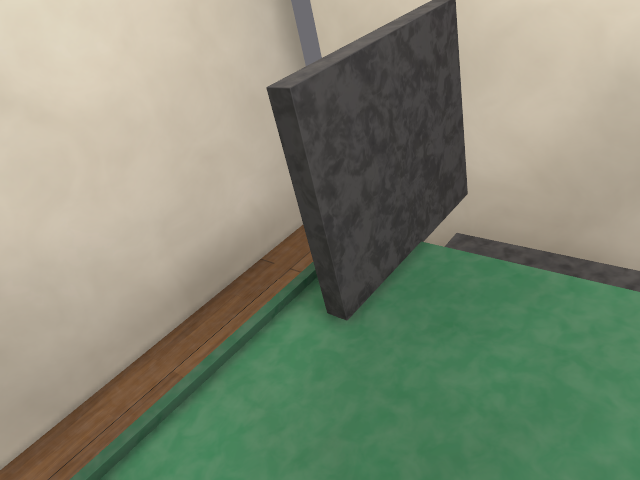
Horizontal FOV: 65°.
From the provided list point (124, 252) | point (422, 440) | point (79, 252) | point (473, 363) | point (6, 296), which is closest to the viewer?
point (422, 440)

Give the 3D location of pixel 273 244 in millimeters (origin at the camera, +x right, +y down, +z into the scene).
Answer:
(-267, 26, 2898)

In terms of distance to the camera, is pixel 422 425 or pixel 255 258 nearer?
pixel 422 425

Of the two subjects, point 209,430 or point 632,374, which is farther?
point 209,430

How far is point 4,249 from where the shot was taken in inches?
71.78

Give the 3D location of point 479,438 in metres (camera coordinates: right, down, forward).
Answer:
(0.266, 0.330, 0.841)

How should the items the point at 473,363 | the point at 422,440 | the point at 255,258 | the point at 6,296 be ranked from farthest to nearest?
1. the point at 255,258
2. the point at 6,296
3. the point at 473,363
4. the point at 422,440

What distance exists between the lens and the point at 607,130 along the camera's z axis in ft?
5.791

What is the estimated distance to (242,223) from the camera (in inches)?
105.59

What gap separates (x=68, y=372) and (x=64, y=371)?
0.019 metres

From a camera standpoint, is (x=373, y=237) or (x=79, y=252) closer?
(x=373, y=237)

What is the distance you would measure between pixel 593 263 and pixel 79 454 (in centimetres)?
193.7

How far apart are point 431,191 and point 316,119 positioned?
0.511 metres

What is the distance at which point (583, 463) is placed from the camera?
0.770 metres

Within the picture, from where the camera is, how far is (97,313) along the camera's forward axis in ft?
7.058

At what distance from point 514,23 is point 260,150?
1.377m

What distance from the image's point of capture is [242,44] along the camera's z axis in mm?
2444

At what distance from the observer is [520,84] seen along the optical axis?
1.867 m

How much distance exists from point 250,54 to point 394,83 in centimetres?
159.0

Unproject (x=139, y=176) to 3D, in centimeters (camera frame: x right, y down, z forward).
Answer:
(-77.6, -27.3, 217.1)

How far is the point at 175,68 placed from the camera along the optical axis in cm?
219.7

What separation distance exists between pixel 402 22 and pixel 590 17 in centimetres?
88.2

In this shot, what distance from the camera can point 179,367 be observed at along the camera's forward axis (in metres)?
2.242
